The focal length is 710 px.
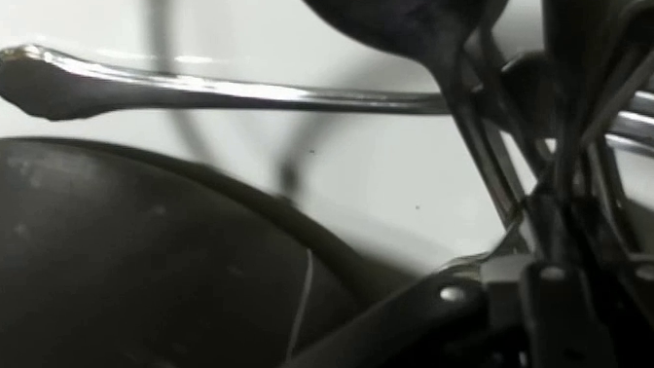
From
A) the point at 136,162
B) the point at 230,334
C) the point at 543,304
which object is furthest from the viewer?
the point at 136,162

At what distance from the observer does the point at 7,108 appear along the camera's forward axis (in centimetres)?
18.8

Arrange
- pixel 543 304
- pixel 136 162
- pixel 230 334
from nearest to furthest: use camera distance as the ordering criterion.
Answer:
pixel 543 304
pixel 230 334
pixel 136 162

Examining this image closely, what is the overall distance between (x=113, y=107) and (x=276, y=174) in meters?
0.04

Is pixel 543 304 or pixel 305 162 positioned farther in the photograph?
pixel 305 162

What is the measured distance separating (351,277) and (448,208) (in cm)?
3.9

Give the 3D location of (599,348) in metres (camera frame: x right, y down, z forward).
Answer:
(0.038, 0.023, 0.095)

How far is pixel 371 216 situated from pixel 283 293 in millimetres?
33

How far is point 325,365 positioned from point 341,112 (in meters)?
0.08

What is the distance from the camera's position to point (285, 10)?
0.16 meters

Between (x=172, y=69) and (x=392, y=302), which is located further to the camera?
(x=172, y=69)

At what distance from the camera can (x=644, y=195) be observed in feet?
0.56

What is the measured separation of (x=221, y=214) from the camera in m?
0.18

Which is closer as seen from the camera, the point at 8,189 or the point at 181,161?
the point at 8,189

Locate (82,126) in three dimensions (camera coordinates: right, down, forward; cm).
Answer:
(-5.9, -1.5, 18.8)

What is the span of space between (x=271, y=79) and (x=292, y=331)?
0.06 m

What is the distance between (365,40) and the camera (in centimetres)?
14.6

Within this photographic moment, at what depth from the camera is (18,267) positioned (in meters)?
0.15

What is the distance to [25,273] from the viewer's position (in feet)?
0.48

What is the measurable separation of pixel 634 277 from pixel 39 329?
10.6cm

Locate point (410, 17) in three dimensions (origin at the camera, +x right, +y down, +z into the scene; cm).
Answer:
(1.6, -3.3, 13.9)

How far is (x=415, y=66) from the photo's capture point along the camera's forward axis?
6.21 inches

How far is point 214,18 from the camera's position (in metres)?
0.16
